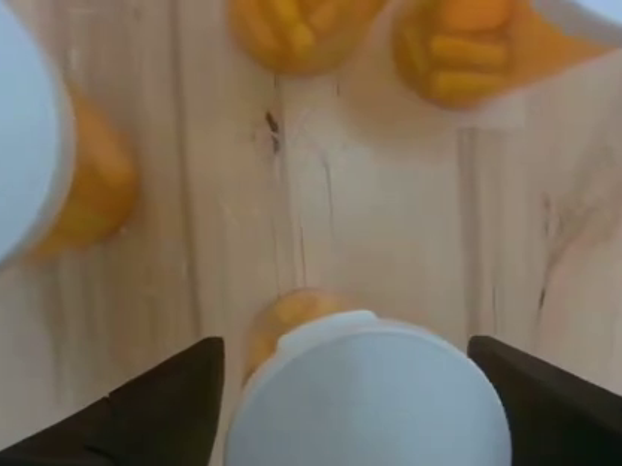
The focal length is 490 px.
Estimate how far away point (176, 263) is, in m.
0.131
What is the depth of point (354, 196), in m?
0.136
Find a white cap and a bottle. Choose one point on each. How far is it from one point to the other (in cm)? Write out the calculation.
White cap: at (367, 456), depth: about 7.3 cm
Bottle: at (297, 35), depth: about 11.7 cm
Gap across the image: about 8.6 cm
Depth gap = 11.7 - 7.3 = 4.4 cm
Distance = sqrt(gap across the image^2 + depth gap^2) = sqrt(8.6^2 + 4.4^2) = 9.7 cm
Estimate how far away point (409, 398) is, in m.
0.073
